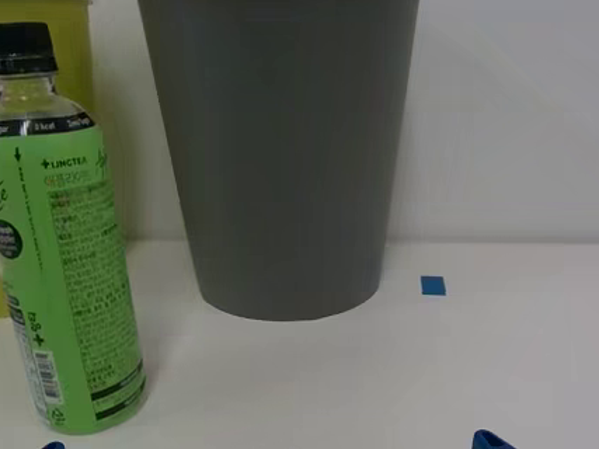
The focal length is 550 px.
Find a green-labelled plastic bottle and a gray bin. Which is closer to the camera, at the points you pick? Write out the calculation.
Green-labelled plastic bottle: pixel (59, 242), depth ~ 25.8 cm
Gray bin: pixel (285, 145), depth ~ 35.4 cm
Compare the depths: 25.8 < 35.4
Closer to the camera: green-labelled plastic bottle
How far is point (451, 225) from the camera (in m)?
0.555
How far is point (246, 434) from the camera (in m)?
0.302
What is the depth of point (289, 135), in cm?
35.1
